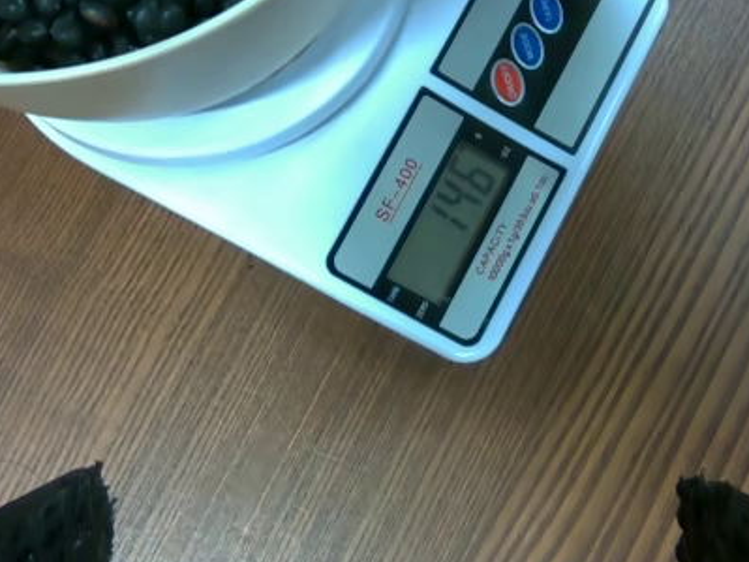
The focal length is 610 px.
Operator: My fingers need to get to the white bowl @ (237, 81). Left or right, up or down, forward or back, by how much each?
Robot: left 1.7 inches, up 2.1 inches and forward 3.5 inches
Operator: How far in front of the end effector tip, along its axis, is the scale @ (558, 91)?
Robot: 5.7 inches
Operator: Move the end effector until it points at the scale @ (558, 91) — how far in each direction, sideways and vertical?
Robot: right 2.0 inches and up 1.7 inches
